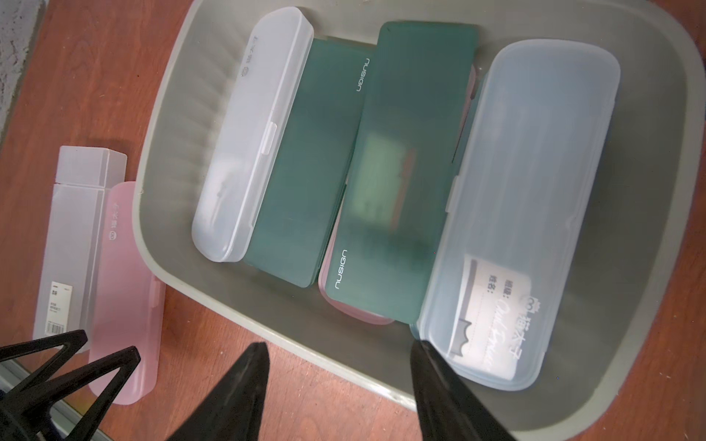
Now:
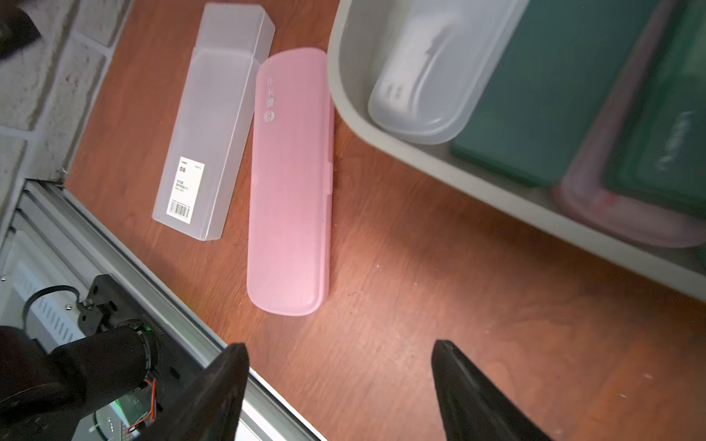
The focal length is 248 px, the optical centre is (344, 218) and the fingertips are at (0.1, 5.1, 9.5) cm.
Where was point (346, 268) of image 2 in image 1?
[199, 357]
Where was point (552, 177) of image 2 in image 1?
[305, 281]
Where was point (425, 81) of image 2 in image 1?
[216, 218]
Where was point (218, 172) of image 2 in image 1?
[84, 291]
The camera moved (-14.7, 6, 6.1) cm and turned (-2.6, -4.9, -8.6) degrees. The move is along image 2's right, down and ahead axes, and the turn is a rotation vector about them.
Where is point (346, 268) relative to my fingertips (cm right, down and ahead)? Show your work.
Match in image 1: (199, 357)
Lens distortion: small
Without the rotation = (199, 357) rotated by (2.6, 4.9, 8.6) degrees = (212, 317)
Parallax in x = 212 − 346 = -134 px
Pixels from centre = 212 − 344 = -132 px
Depth = (focal length × move right − pixels from centre × move ahead) / parallax = (248 × (-14.7) − (-132) × 6.1) / (-134) = (-3645.6 − (-805.2)) / (-134) = -2840.4 / (-134) = 21.2 cm
Right of the camera ≈ 0.2 cm
Down from the camera ≈ 4.0 cm
From the fingertips = (right, down, depth) − fingertips = (0.2, 4.0, 21.2) − (0.1, 5.1, 9.5) = (0.1, -1.1, 11.7) cm
Is that point where the fingertips would close? no
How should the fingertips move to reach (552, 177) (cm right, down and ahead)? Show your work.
Match in image 1: (305, 281)
Lens distortion: small
Without the rotation = (305, 281) rotated by (2.6, 4.9, 8.6) degrees = (319, 264)
Parallax in x = 319 − 552 = -233 px
Pixels from centre = 319 − 344 = -25 px
Depth = (focal length × move right − pixels from centre × move ahead) / parallax = (248 × (-14.7) − (-25) × 6.1) / (-233) = (-3645.6 − (-152.5)) / (-233) = -3493.1 / (-233) = 15.0 cm
Right of the camera ≈ 12.7 cm
Down from the camera ≈ -2.3 cm
From the fingertips = (right, down, depth) − fingertips = (12.7, -2.3, 15.0) − (0.1, 5.1, 9.5) = (12.6, -7.4, 5.5) cm
Is that point where the fingertips would close? no
